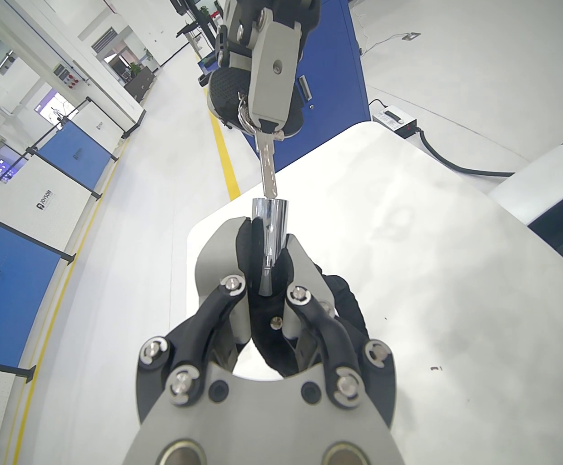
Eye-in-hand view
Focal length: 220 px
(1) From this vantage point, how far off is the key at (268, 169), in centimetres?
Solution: 12.1 centimetres
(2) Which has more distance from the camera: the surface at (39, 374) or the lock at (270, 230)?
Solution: The surface at (39, 374)
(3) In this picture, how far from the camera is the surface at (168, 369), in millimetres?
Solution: 66 millimetres
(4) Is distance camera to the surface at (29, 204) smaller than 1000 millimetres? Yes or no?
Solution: No
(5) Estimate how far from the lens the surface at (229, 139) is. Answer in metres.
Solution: 2.369 metres
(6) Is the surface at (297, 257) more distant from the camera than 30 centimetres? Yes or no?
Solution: No
